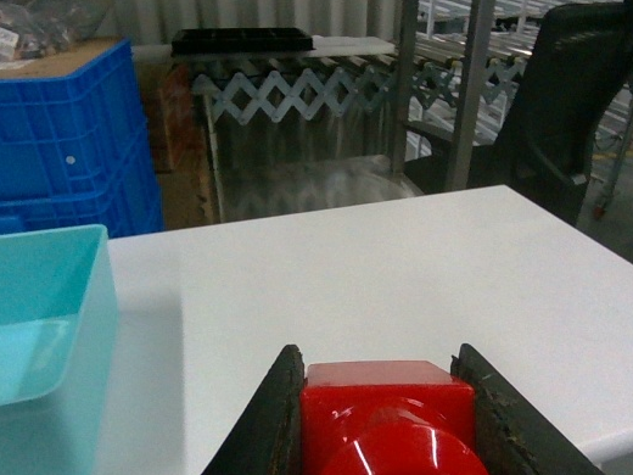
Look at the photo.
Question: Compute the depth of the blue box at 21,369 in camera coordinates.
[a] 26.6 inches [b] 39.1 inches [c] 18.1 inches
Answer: [c] 18.1 inches

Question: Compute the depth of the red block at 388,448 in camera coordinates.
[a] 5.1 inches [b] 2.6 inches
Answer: [b] 2.6 inches

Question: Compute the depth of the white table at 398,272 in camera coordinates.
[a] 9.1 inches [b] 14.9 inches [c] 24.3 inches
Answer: [c] 24.3 inches

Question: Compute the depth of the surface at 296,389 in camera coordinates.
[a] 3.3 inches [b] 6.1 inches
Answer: [a] 3.3 inches

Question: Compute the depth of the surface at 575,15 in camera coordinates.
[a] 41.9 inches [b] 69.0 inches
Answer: [a] 41.9 inches

